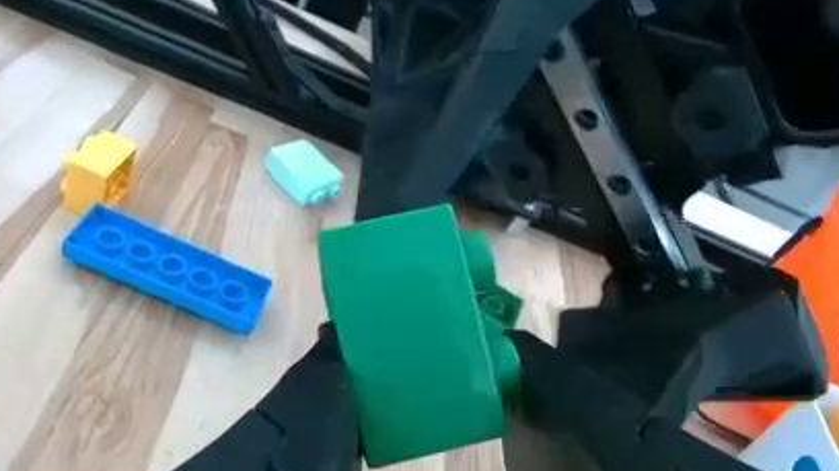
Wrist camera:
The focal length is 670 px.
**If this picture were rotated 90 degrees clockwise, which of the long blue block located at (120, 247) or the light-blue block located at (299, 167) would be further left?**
The long blue block

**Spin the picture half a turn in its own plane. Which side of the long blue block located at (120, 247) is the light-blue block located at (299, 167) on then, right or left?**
Left

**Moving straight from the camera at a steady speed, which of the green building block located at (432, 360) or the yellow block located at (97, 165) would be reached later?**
The yellow block

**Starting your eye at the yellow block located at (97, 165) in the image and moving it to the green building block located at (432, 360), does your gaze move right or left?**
Right

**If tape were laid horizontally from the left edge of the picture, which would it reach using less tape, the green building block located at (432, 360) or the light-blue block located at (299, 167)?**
The light-blue block

